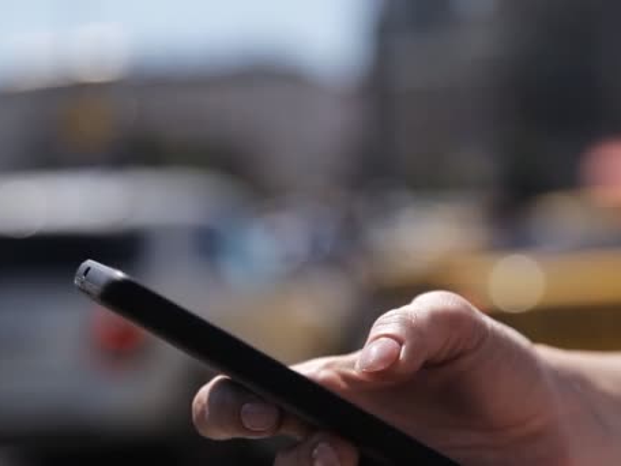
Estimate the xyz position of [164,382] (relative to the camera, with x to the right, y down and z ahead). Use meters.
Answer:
(-0.72, 0.73, 6.04)

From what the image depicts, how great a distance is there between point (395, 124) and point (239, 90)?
77.1 feet

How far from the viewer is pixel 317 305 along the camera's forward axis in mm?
7981

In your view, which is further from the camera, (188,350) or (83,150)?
(83,150)

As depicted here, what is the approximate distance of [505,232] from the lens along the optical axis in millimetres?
10796

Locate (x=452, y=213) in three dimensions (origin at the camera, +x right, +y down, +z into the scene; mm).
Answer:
(3189, -443, 27744)

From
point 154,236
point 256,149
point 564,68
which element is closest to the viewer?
point 154,236

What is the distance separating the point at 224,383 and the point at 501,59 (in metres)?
41.3

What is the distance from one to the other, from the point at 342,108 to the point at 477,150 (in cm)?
2872

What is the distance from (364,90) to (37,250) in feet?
168

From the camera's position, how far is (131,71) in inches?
2055

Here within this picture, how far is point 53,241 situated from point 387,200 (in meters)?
29.6

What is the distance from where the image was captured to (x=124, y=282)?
1.15 metres

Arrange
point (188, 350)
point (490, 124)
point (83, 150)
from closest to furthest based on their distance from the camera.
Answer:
1. point (188, 350)
2. point (83, 150)
3. point (490, 124)

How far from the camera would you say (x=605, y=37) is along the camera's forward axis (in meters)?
33.8

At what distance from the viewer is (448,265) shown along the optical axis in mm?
6673

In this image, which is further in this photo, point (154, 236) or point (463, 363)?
point (154, 236)

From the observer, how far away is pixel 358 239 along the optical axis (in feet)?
68.4

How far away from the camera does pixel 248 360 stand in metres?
1.21

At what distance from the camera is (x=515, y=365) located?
1.52 m

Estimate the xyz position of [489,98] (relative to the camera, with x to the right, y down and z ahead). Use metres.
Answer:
(6.06, -4.54, 41.91)

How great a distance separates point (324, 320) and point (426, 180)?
39.9 meters

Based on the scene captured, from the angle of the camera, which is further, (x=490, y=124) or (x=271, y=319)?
(x=490, y=124)
